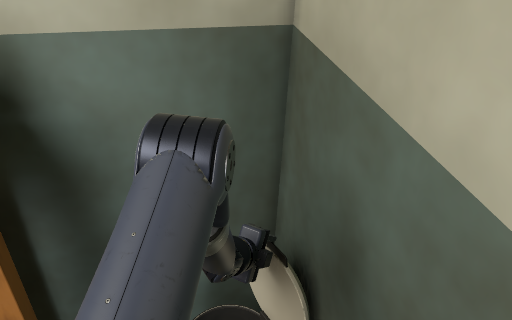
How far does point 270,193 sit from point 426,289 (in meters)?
0.643

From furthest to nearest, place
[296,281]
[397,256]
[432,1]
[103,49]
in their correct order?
[296,281] → [103,49] → [397,256] → [432,1]

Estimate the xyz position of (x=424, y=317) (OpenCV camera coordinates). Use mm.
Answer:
(210, 196, 519)

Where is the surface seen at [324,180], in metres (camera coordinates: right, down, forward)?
(0.131, 0.039, 0.797)

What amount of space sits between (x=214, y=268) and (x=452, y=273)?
349 millimetres

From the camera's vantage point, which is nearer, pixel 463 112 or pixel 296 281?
pixel 463 112

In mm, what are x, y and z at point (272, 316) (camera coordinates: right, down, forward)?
(42, 397, 1059)

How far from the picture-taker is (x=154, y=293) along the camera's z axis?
318 mm

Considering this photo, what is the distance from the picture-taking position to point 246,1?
0.828m

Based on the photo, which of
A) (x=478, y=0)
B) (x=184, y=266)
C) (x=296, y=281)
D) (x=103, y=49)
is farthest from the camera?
(x=296, y=281)

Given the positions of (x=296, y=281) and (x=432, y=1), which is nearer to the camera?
(x=432, y=1)

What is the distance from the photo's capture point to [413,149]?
50.5cm

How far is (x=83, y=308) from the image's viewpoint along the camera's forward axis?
0.318 metres

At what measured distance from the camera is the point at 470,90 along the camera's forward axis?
40.3 cm

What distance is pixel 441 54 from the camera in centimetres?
43.8

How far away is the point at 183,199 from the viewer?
37.5 centimetres

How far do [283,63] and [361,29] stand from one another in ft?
1.107

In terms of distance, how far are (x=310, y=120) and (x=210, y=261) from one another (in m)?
0.365

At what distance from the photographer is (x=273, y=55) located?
2.971ft

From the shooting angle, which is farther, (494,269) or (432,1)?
(432,1)

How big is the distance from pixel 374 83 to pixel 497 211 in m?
0.253

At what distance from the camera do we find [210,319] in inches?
44.54

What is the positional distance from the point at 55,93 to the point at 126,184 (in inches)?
10.52
